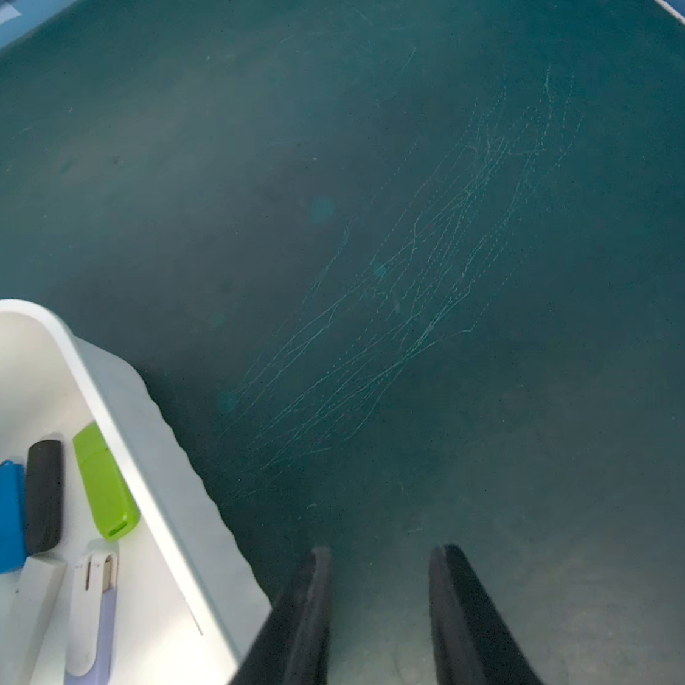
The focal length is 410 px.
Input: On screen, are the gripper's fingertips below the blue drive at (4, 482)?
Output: yes
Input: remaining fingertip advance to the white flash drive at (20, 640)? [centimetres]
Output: about 6.0 centimetres
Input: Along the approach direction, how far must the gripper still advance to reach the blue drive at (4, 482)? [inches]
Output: about 4.4 inches
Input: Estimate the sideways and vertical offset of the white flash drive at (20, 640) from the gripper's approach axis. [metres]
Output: 0.177 metres left; 0.126 metres down
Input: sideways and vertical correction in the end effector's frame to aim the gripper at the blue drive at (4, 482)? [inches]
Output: 8.2 inches left; 3.0 inches down
